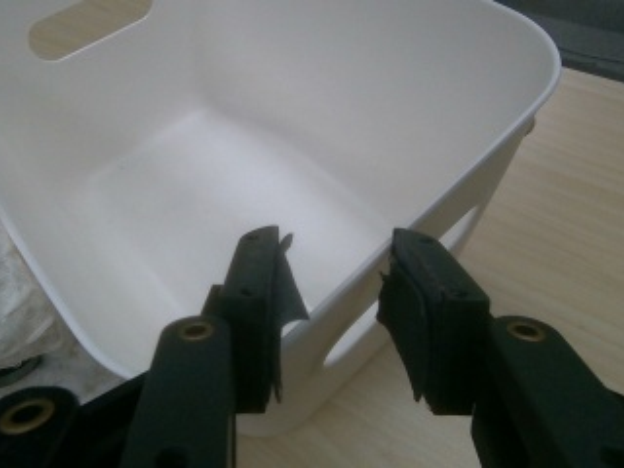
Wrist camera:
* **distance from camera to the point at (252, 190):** 30 centimetres.
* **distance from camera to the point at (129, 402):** 6 centimetres.
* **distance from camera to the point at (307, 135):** 30 centimetres.
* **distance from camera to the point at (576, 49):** 136 centimetres.
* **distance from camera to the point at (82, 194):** 30 centimetres.
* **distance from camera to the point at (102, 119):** 30 centimetres.
